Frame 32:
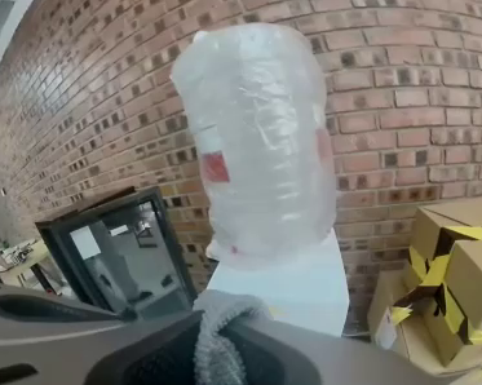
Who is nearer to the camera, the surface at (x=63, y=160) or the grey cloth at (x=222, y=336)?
Going with the grey cloth at (x=222, y=336).

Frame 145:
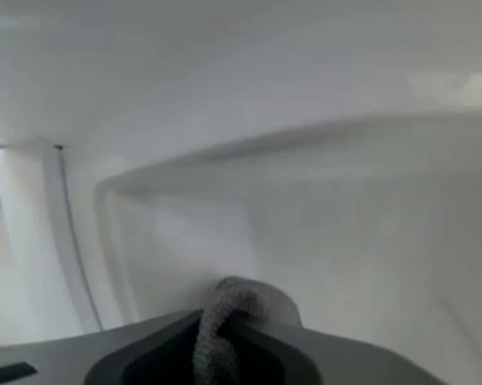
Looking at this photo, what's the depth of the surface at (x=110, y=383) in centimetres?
About 3.1 cm.

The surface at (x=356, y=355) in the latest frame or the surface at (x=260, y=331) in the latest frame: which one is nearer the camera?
The surface at (x=356, y=355) in the latest frame is the nearer one.

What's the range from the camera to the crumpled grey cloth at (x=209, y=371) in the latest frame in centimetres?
Around 6.8 cm.

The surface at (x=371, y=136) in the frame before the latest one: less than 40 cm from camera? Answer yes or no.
no

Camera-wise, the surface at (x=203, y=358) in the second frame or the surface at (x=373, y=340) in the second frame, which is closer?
The surface at (x=203, y=358) in the second frame is closer to the camera.

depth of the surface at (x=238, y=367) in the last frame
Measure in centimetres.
Around 7.2 cm.

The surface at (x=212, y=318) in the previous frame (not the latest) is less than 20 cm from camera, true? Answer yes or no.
yes

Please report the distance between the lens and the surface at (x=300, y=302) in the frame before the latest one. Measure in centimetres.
It's roughly 30.7 cm from the lens.

